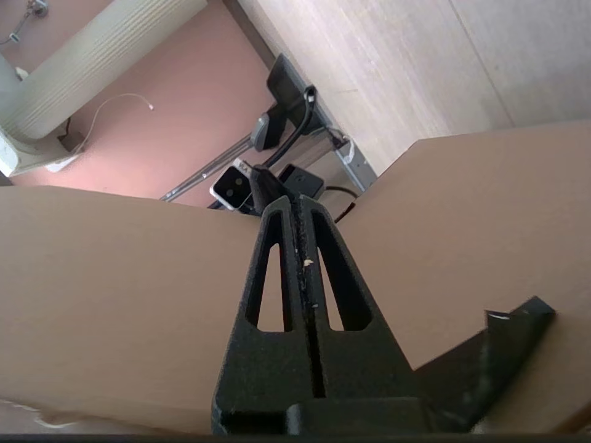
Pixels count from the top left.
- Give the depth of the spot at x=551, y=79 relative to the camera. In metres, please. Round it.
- 0.3 m.
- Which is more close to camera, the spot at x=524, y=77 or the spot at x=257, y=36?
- The spot at x=524, y=77.
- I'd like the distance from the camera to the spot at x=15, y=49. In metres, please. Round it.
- 1.3 m.
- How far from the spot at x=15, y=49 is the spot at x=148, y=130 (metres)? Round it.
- 0.5 m.
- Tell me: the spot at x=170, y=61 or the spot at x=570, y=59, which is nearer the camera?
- The spot at x=570, y=59.
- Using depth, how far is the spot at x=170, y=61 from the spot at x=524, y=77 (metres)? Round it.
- 1.3 m.
